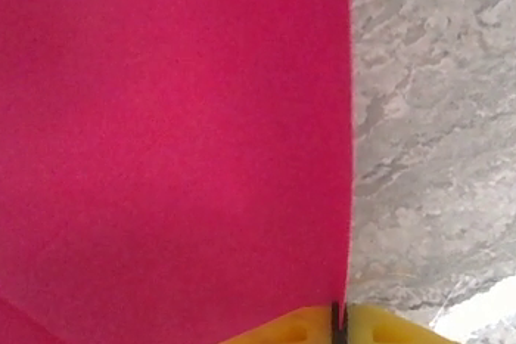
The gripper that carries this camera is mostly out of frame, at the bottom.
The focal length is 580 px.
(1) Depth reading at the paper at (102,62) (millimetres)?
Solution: 125 mm.
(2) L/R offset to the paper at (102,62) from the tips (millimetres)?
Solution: Left 51 mm.
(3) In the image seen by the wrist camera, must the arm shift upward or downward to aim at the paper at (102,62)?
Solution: Up.
